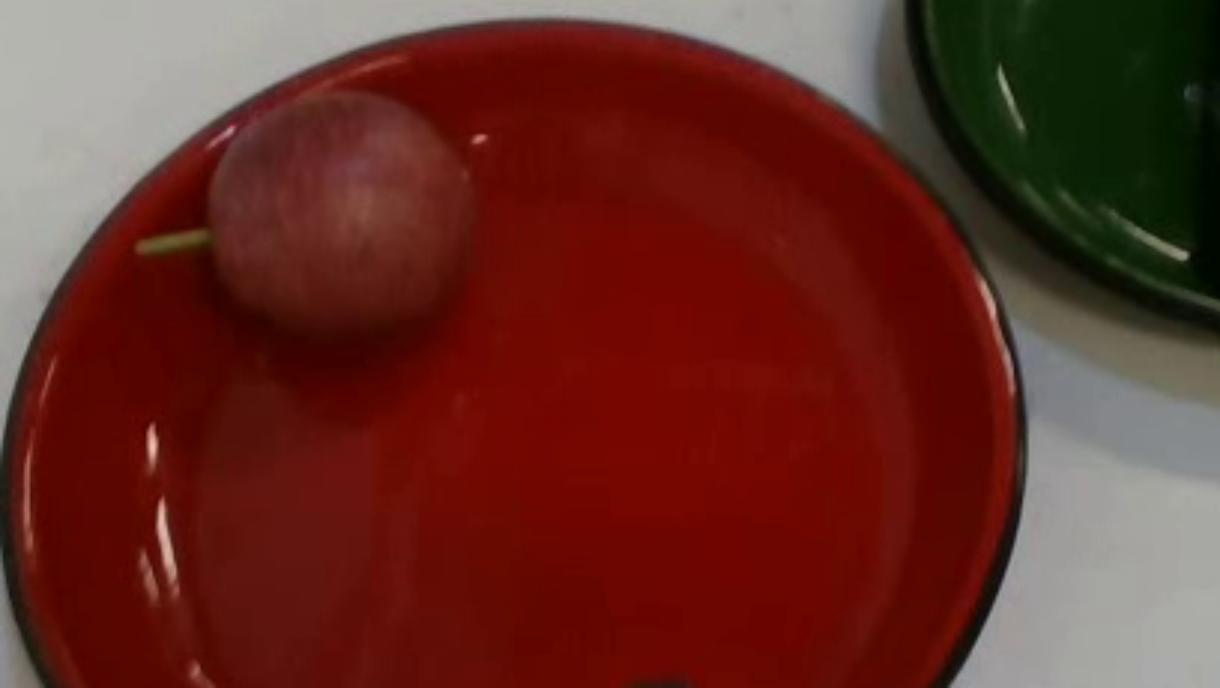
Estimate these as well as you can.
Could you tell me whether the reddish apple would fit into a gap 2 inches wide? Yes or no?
No.
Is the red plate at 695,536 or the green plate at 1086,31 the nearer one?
The red plate.
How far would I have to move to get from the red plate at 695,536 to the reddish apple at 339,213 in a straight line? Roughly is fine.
Approximately 5 inches.
